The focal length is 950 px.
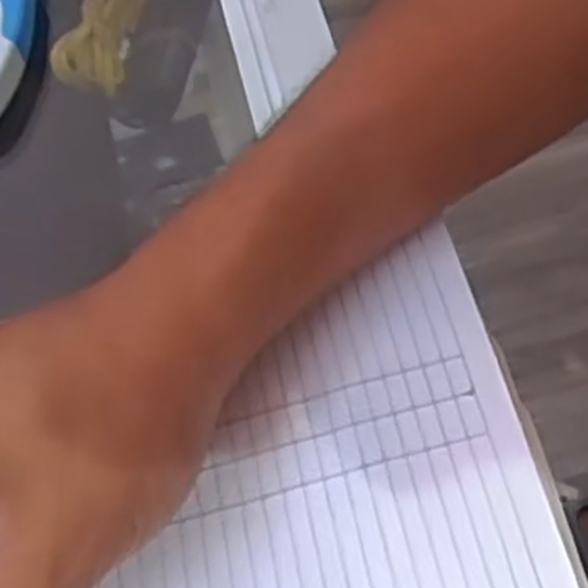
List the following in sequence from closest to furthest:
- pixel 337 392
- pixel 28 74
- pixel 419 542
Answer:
pixel 419 542 → pixel 337 392 → pixel 28 74

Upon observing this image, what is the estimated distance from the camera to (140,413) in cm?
23.8

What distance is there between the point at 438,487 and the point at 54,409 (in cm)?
10.9

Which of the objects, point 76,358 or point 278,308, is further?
point 278,308

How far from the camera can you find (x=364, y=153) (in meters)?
0.28

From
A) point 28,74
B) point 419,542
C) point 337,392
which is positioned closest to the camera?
point 419,542

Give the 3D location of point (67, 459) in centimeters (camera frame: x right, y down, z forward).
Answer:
(-5.2, 3.8, 22.6)

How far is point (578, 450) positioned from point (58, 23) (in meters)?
0.95

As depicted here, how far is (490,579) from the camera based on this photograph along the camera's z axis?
25.3 centimetres

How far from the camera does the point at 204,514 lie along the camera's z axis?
27.7 cm

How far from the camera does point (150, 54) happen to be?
65.0 cm

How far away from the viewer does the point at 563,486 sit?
1318 millimetres

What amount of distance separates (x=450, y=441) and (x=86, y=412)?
10.5 cm

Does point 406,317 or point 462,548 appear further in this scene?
point 406,317

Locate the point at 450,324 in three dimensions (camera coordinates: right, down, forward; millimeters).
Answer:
(49, 10, 294)

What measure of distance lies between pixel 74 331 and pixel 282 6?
19.1 cm

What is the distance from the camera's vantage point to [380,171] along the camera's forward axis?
28.0 centimetres

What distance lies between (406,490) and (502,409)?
38 millimetres

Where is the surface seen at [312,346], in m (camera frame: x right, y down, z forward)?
(0.006, 0.016, 0.297)

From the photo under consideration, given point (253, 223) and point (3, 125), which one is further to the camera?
point (3, 125)

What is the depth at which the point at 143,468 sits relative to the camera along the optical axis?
236mm

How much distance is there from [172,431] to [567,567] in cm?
11.1

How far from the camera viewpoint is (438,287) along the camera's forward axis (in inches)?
11.91
